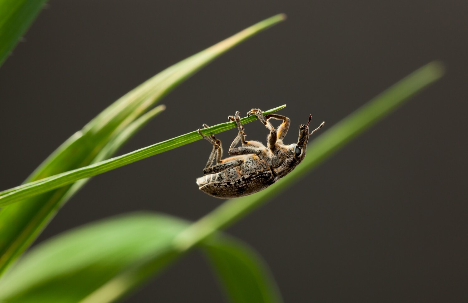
1. Based on this photo, what's the distance between the blurred grass blade at (317, 151) and the insect at (252, 159)?
0.8 cm.
2. From the viewpoint of this shot, is the blurred grass blade at (317, 151) under 4 cm away?
a: No
b: Yes
a
3. Find the depth of the insect.
a: 3.5 cm
b: 6.1 cm
b
4. Depth to pixel (147, 90), please.
a: 4.2 cm
b: 8.1 cm
a
5. How far from the camera would you say pixel (108, 245) is?
a: 1.8 cm
b: 5.8 cm
c: 2.6 cm
d: 3.9 cm
b
6. How far from pixel (3, 220) is pixel (108, 245)?
a: 4.2 cm
b: 8.9 cm
c: 2.0 cm
d: 19.1 cm
c
7. What's the 3D distance pixel (174, 248) to pixel (147, 90)?
a: 5.6 cm
b: 3.5 cm
c: 2.2 cm
c
8. Is pixel (174, 248) more than 8.9 cm from where the picture was taken?
a: No
b: Yes
a
